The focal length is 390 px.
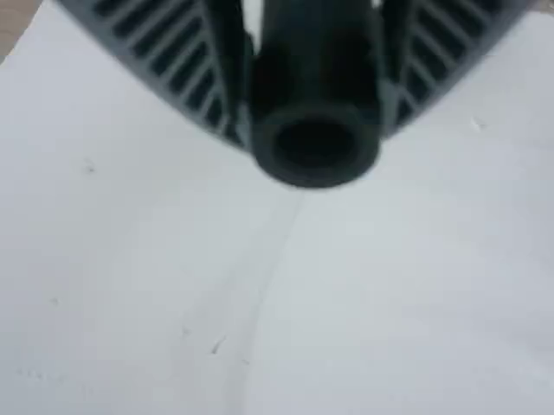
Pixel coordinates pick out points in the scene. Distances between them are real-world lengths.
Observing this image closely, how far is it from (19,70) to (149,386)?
224mm

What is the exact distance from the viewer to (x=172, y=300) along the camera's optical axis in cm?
26.5

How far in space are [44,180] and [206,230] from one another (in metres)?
0.10

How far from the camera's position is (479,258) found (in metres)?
0.25

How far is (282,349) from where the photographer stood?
0.28 metres

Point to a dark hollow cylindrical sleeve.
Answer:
(315, 130)

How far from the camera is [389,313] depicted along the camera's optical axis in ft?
0.87

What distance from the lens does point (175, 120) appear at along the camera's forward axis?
22.5 cm

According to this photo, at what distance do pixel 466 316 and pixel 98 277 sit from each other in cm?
24.7

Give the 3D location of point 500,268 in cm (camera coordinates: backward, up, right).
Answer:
(-25.3, -4.3, 14.7)

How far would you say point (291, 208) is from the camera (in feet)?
0.79

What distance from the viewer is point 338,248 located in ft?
0.82

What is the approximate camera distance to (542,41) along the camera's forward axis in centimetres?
20.5

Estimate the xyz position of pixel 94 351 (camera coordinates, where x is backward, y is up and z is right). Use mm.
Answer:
(-279, -106, -125)

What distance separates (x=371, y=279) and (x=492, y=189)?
9.1 centimetres
